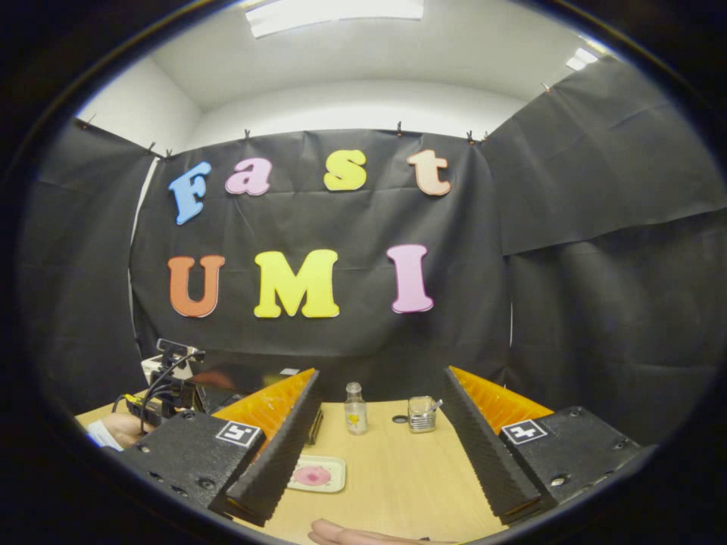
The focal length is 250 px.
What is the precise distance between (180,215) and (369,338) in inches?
44.76

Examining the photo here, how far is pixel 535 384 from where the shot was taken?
0.665 meters

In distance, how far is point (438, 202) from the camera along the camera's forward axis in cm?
101.3

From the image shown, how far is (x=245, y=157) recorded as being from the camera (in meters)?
0.997

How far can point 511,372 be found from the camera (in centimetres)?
82.4

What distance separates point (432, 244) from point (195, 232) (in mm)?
1087

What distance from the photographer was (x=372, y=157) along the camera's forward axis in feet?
3.429

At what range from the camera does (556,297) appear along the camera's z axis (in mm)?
644

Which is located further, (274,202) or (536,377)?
(274,202)

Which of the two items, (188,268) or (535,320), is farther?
(188,268)

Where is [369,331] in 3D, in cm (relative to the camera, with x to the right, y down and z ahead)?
(2.4, 26.4, 93.1)

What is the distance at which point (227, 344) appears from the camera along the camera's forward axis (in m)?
0.899

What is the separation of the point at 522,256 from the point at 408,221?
1.675ft

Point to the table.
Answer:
(406,484)

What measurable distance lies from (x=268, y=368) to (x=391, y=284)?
0.643m

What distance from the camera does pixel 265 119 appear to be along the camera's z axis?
45.72 inches

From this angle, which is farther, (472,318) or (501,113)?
(501,113)

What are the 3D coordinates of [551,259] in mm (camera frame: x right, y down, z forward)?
(662, -58, 676)
